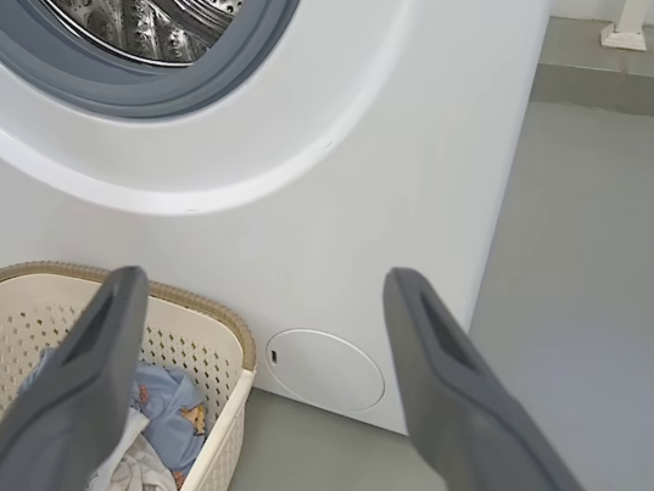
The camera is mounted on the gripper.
In camera coordinates, pixel 119,328 has a depth of 3.0 in.
The camera's distance to pixel 400,49 comes out to 12.5 in.
The z-distance from the camera to pixel 306,27 is 13.5 in.
Of pixel 324,251 and pixel 644,431, the camera is closer to pixel 324,251.
The segment joining pixel 306,27 and pixel 119,328 has a length of 11.8 in.
The range from the camera to pixel 391,207 is 15.1 in.
In this image, the depth of pixel 251,158 is roughly 16.3 in.
The estimated distance from pixel 400,49 to pixel 391,207 is 4.1 in.
